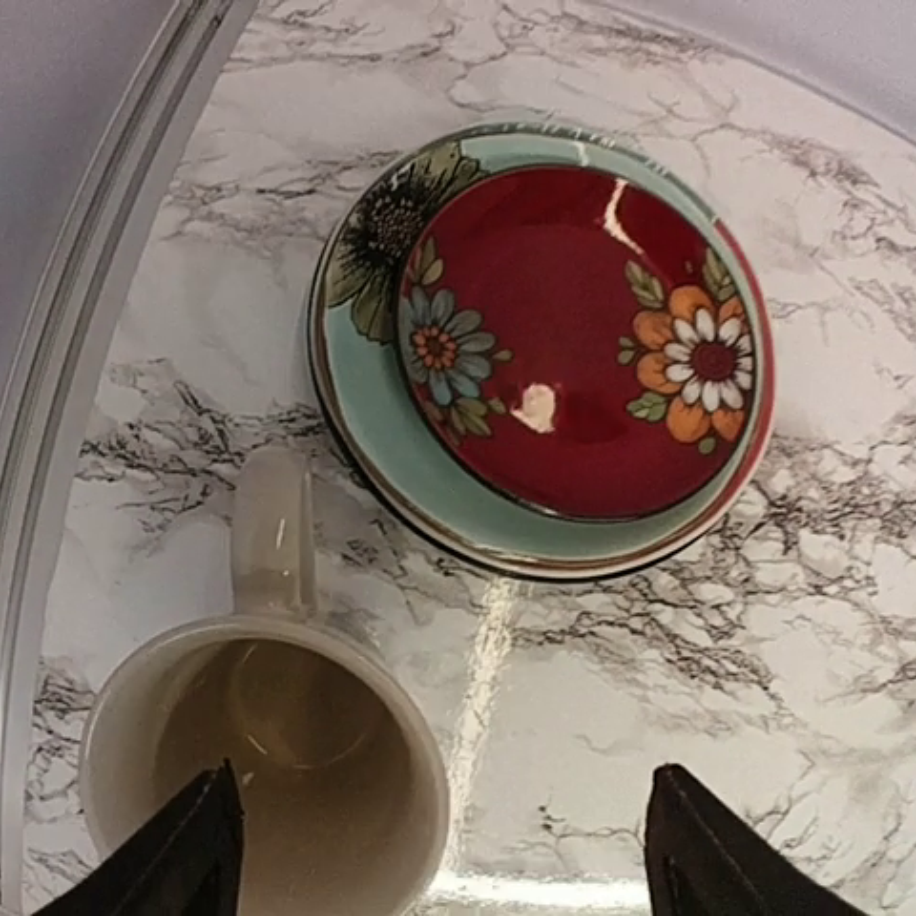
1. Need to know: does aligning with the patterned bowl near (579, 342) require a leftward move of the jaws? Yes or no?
no
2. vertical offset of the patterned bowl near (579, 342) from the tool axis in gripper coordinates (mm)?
up: 27 mm
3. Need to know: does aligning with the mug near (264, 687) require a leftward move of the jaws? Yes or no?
yes
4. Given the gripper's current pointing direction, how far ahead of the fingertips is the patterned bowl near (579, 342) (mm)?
198 mm
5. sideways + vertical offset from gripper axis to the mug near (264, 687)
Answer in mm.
left: 74 mm; down: 103 mm
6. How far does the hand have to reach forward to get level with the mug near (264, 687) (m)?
0.131 m
